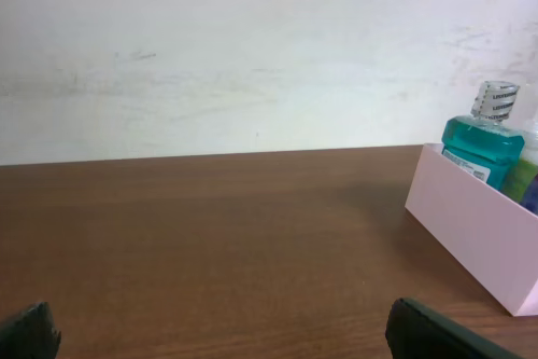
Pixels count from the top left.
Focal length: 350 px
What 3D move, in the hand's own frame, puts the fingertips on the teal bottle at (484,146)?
26 cm right; 4 cm down; 27 cm forward

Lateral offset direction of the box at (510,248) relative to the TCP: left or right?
right

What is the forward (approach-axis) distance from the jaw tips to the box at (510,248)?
roughly 19 cm

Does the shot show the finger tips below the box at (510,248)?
yes

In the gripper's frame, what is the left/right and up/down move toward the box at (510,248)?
26 cm right; 11 cm down

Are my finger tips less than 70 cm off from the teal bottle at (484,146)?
yes

